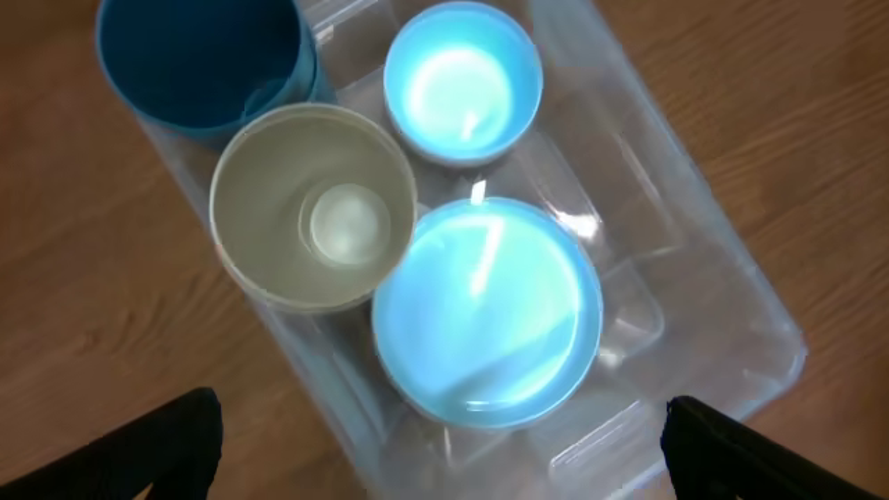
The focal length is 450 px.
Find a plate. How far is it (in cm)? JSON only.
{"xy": [485, 313], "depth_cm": 38.9}
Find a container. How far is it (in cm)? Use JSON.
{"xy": [723, 320], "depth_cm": 35.0}
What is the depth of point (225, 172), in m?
0.20
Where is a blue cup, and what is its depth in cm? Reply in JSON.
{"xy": [202, 63], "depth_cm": 26.1}
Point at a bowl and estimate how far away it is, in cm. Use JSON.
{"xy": [461, 84], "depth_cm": 36.5}
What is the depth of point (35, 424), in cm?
38.5
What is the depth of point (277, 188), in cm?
22.4
